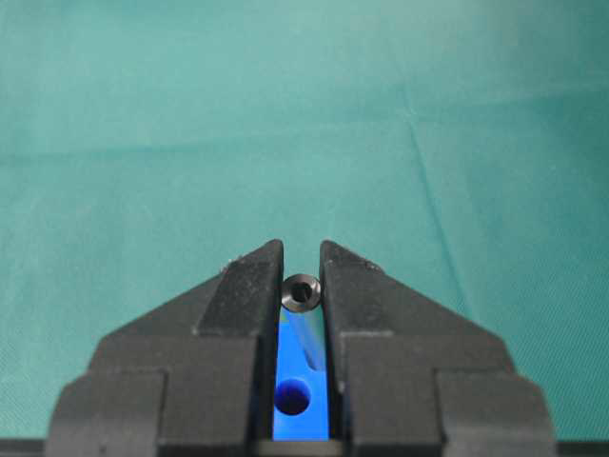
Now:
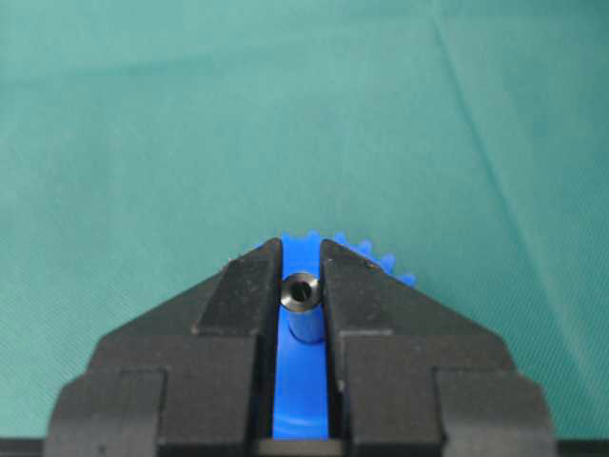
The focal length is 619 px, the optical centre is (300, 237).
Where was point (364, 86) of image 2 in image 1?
[348, 180]
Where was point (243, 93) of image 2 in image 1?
[242, 180]
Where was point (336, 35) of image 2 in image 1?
[325, 132]
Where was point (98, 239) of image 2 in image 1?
[111, 305]
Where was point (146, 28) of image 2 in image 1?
[159, 113]
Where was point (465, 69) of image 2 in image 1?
[434, 170]
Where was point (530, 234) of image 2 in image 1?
[480, 321]
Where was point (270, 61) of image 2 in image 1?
[267, 152]
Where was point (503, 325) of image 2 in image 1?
hidden
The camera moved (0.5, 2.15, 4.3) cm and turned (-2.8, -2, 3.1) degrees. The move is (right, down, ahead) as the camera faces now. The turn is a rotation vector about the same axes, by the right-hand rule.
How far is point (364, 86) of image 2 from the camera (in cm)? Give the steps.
Match in image 1: (348, 180)
Lens distortion: small
With the camera's turn undone = (348, 180) rotated by (2.8, 2, -3.1) degrees = (366, 146)
Disparity in y = 146 - 86 = 60 px
Pixels from centre = 146 - 237 = -91 px
Depth = (focal length * move down - pixels from centre * move ahead) / disparity = (619 * 2.15 - (-91) * 4.3) / 60 = (1330.85 - (-391.3)) / 60 = 1722.15 / 60 = 28.7 cm
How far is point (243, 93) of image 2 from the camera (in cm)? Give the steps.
Match in image 1: (242, 180)
Lens distortion: small
With the camera's turn undone = (242, 180) rotated by (2.8, 2, -3.1) degrees = (260, 152)
Disparity in y = 152 - 93 = 59 px
Pixels from centre = 152 - 237 = -85 px
Depth = (focal length * move down - pixels from centre * move ahead) / disparity = (619 * 2.15 - (-85) * 4.3) / 59 = (1330.85 - (-365.5)) / 59 = 1696.35 / 59 = 28.8 cm
